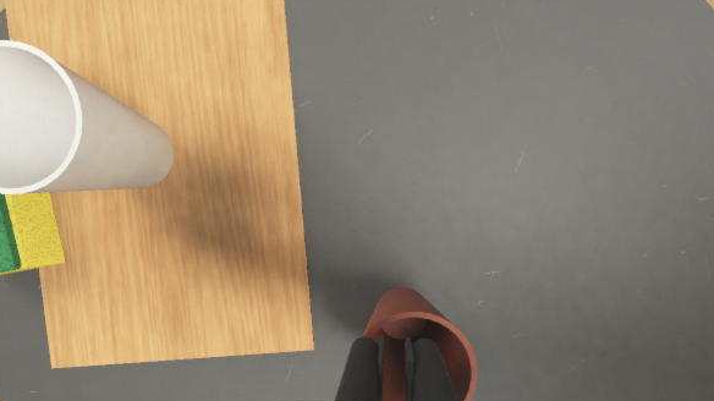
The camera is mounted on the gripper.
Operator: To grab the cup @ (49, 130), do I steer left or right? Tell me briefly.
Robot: From what I can see, left.
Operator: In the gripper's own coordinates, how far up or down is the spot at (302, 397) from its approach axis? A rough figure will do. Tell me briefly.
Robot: Estimate: 3 inches down.
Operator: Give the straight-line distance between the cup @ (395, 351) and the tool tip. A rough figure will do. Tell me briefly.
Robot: approx 3 inches
